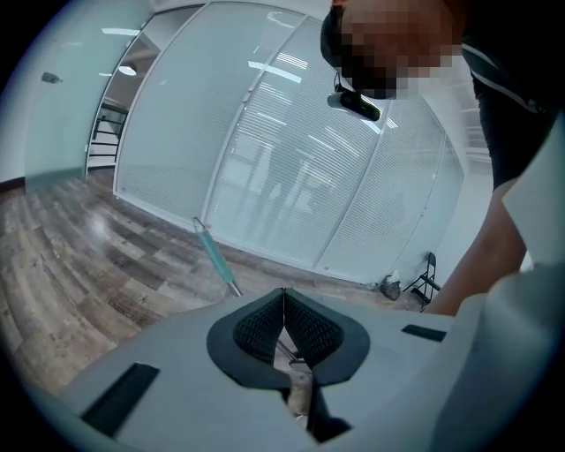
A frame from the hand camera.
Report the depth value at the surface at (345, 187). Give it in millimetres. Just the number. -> 985
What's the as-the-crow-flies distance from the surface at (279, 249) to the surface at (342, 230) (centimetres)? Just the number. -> 56.4
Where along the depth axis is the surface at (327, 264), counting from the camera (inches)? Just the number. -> 47.4
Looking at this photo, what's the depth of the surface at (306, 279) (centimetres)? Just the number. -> 106.5
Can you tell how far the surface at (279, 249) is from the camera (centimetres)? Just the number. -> 110.9
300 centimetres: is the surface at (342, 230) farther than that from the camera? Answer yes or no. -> No
